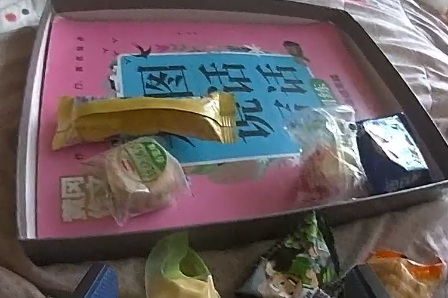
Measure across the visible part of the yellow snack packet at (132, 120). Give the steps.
Actual span ≈ 11.6 cm
Endpoints: (57, 123), (235, 116)
Apparent span = √((235 − 57)² + (123 − 116)²) = 178 px
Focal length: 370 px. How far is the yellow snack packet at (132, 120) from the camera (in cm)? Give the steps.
Distance = focal length × actual span / apparent span = 370 × 11.6 / 178 = 24.1 cm
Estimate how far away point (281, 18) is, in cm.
35.1
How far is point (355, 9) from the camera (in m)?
0.457
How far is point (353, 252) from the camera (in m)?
0.224
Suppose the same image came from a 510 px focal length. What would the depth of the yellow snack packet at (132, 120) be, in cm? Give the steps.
Distance = focal length × actual span / apparent span = 510 × 11.6 / 178 = 33.2 cm
